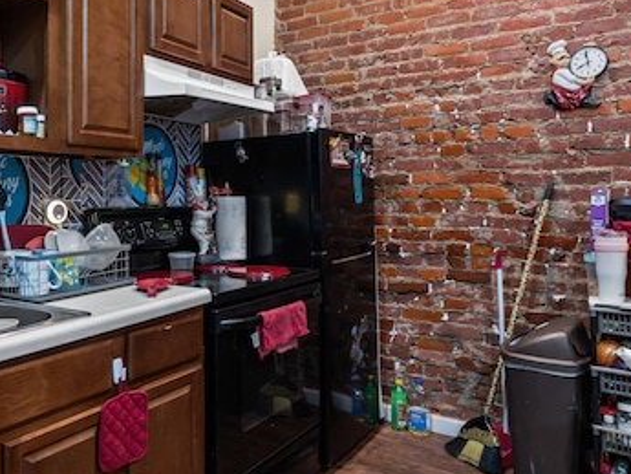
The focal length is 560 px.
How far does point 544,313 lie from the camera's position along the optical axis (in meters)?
3.02

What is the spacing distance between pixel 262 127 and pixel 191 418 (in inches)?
69.2

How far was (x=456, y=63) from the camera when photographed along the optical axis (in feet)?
10.3

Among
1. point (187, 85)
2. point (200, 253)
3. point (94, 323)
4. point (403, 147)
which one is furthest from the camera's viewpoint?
point (403, 147)

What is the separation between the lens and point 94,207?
230 cm

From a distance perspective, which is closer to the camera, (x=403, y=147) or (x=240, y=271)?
(x=240, y=271)

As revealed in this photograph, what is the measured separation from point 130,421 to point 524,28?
103 inches

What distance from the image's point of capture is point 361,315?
3087 millimetres

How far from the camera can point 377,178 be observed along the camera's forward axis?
3.33 m

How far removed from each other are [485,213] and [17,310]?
233 cm

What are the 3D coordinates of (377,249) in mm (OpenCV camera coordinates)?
(335, 70, 3356)

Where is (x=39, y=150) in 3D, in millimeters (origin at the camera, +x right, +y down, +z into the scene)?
(-911, -284, 1731)

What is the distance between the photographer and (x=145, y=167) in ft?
8.51

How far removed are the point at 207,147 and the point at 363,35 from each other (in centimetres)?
119

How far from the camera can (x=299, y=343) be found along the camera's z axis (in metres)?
2.43

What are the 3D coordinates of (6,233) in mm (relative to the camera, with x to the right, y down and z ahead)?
(-1095, -12, 1849)

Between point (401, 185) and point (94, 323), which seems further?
point (401, 185)

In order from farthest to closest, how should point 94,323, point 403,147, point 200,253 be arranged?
point 403,147 → point 200,253 → point 94,323

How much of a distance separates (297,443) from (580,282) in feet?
5.11

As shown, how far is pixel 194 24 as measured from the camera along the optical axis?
7.78 feet

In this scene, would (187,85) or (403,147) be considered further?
(403,147)

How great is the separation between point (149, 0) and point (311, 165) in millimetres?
985

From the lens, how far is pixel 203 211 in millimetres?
2655
